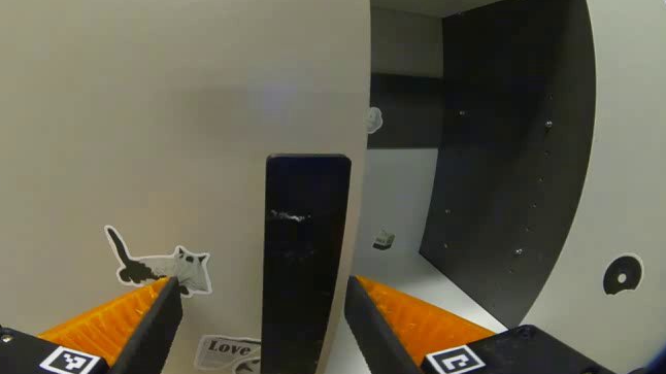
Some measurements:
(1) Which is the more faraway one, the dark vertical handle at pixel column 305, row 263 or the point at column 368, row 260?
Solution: My answer is the point at column 368, row 260.
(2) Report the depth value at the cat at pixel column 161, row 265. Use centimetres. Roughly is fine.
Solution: The camera is 15 centimetres from the cat at pixel column 161, row 265.
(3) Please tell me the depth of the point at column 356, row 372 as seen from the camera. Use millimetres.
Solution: Estimated at 296 millimetres.
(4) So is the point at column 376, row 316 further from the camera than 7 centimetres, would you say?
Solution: yep
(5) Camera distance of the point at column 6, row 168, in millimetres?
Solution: I'd say 105 millimetres.
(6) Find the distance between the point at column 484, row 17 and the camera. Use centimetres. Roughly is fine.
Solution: About 35 centimetres from the camera.
